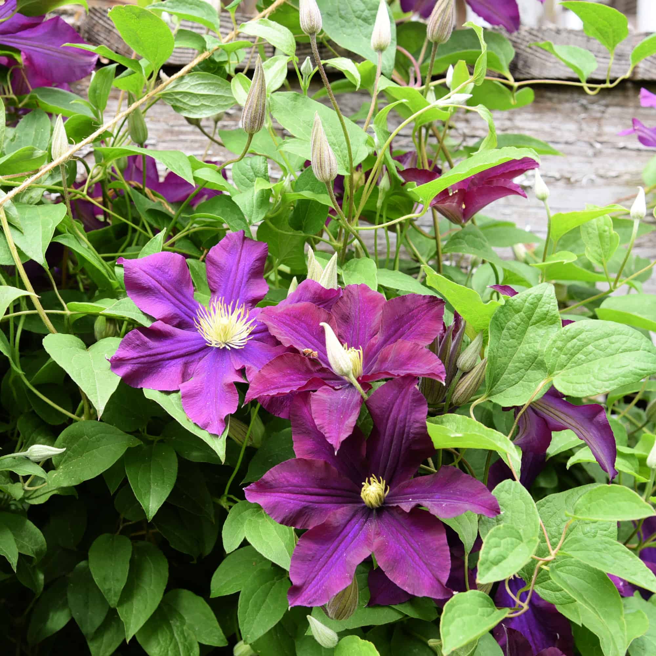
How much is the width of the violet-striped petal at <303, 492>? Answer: About 1.4 inches, judging by the image.
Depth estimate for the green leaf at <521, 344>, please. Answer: Around 19.6 inches.
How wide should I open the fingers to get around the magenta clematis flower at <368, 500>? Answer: 4.6 inches wide.
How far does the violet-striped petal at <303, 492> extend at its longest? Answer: Looks like 2.3 inches.
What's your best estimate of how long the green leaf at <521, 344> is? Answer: Looks like 2.8 inches.
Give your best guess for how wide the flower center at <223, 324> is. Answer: roughly 1.3 inches
